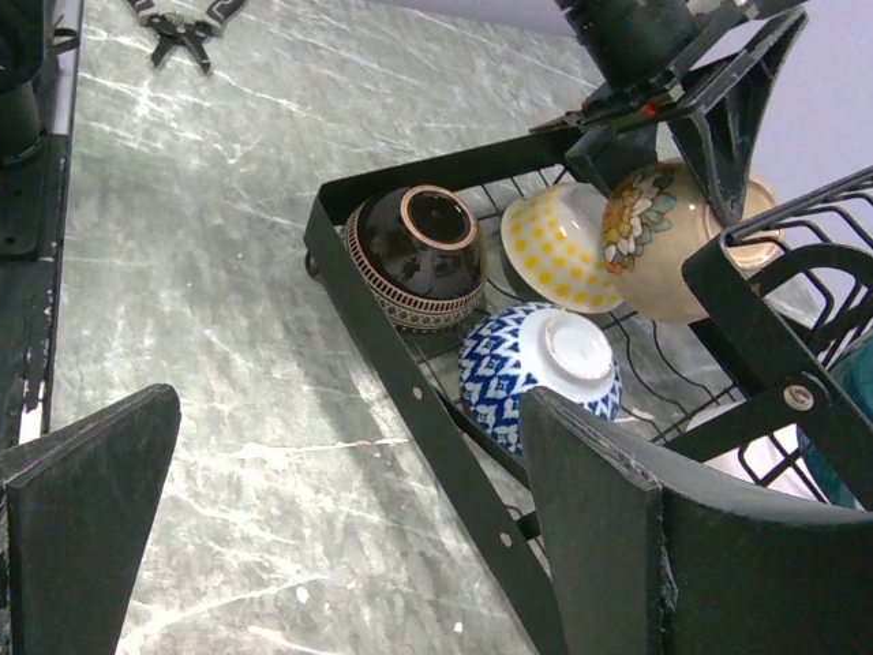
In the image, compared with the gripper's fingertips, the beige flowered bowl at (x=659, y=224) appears higher.
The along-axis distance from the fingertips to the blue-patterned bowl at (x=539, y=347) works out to 148 mm.
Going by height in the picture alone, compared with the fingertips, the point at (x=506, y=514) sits lower.
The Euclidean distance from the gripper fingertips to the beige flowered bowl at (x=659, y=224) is 296 mm.
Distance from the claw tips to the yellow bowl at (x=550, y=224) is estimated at 352 mm.
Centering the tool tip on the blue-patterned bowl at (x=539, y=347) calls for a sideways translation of 111 mm to the right.
